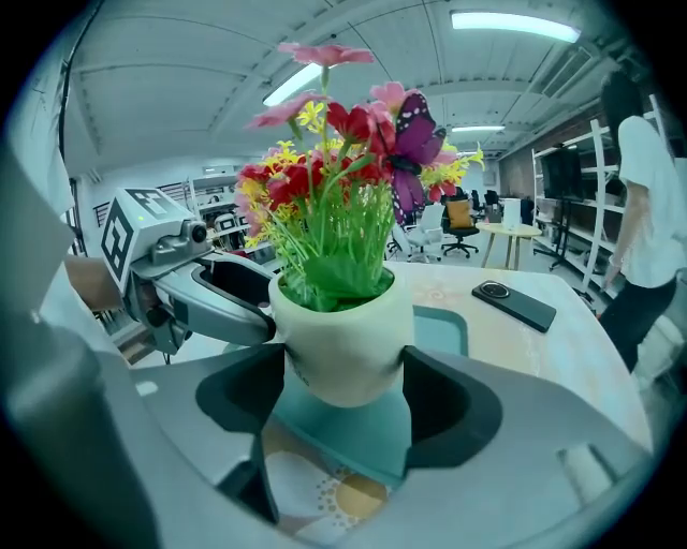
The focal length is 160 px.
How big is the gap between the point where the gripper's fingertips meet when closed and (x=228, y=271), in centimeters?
14.7

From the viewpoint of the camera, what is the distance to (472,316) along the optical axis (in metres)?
0.231

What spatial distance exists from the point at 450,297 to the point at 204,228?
0.413 m

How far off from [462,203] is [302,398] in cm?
326.9

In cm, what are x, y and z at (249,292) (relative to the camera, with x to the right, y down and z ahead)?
(-11.0, 2.7, 17.3)

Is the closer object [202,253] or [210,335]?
[210,335]

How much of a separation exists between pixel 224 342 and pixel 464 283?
1.742 feet

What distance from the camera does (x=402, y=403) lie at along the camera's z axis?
0.138 m

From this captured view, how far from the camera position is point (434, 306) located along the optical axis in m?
0.282

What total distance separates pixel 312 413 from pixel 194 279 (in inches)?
6.99

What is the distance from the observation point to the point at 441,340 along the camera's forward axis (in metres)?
0.204

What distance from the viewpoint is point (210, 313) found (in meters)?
0.095

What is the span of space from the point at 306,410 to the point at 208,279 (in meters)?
0.177

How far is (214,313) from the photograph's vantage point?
0.313 ft

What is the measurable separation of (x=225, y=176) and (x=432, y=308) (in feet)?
9.575

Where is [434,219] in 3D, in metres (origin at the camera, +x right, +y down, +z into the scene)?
(1.358, -0.751, 2.218)

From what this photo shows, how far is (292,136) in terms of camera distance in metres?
3.180

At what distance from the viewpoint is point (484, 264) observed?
1.245m

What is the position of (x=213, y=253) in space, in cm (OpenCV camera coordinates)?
(-15.6, -1.8, 16.3)

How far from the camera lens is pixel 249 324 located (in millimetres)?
103

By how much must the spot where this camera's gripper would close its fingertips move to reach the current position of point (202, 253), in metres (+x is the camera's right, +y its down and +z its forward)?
(-0.151, -0.070, 0.040)

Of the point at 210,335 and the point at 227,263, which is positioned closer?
the point at 210,335
